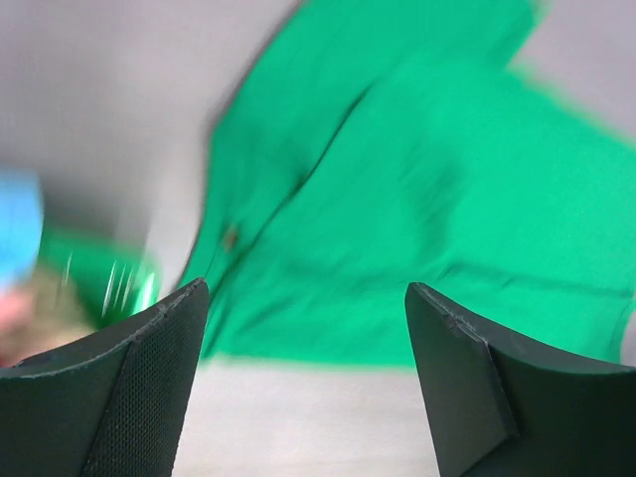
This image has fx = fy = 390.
Could you work out the distance between the spot at x=524, y=44 and the spot at x=283, y=196? I need it in inches. Just the number. -> 10.8
Could you work out the distance between the spot at x=397, y=347 and the spot at x=151, y=408? I need it in inches. Just the number. -> 12.4
Could you work out the distance between the spot at x=515, y=81 and the spot at x=505, y=199? I need it in inches. Just the number. -> 4.4
Is it the case that the spot at x=283, y=196 is closer to the camera than the spot at x=515, y=81? Write 1 for yes and 0 for no. -> 1
what depth is the spot at x=524, y=44 at
I need it in inches. Just the number. -> 14.2
Which of these is closer to the viewer: the spot at x=370, y=317 or the spot at x=151, y=408? -> spot at x=151, y=408
